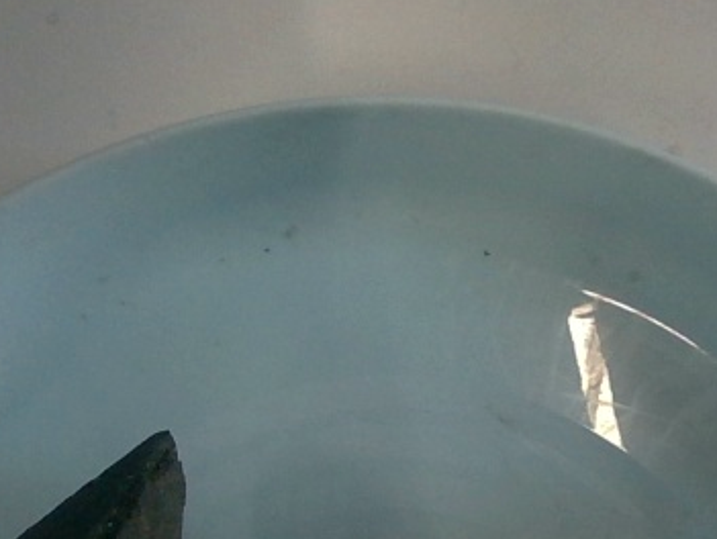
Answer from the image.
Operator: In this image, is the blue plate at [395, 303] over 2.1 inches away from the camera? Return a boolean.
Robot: true
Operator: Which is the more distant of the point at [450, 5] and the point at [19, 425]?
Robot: point at [450, 5]
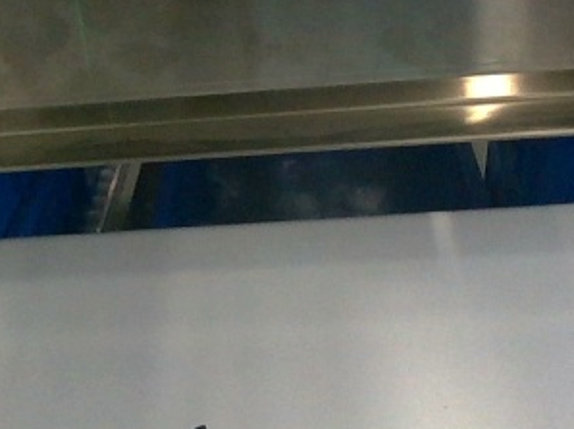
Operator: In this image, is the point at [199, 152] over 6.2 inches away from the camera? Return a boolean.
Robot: true
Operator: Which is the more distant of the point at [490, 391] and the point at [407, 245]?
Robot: point at [407, 245]
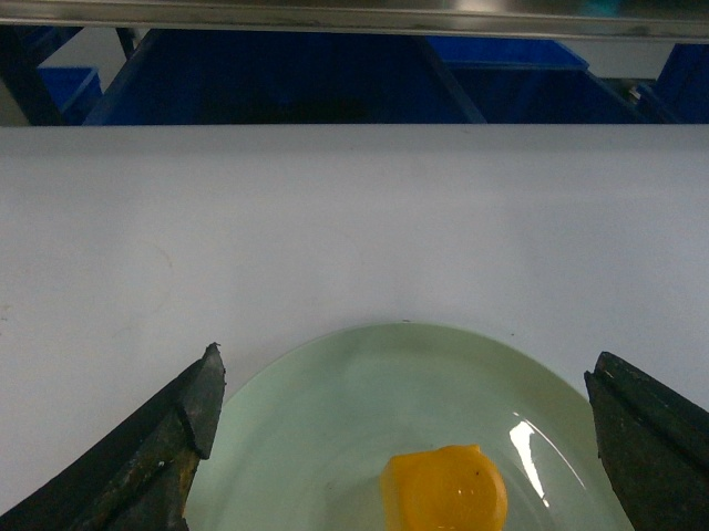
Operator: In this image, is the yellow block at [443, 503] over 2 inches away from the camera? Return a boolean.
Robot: true
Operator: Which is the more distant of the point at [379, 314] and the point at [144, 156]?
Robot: point at [144, 156]
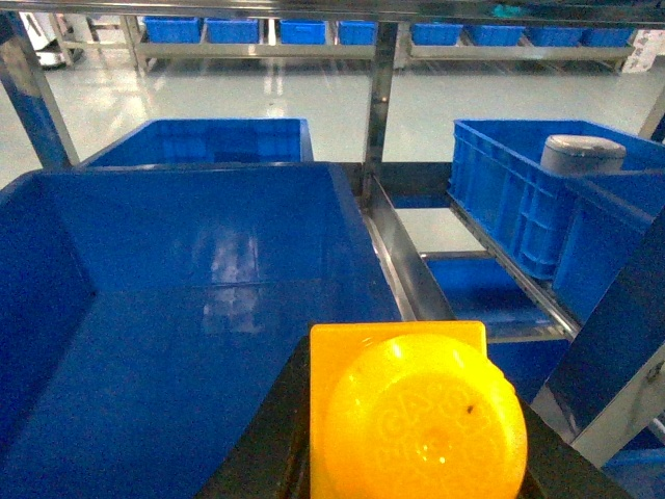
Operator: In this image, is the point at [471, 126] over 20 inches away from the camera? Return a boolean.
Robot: true
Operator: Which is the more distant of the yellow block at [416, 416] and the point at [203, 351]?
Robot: point at [203, 351]
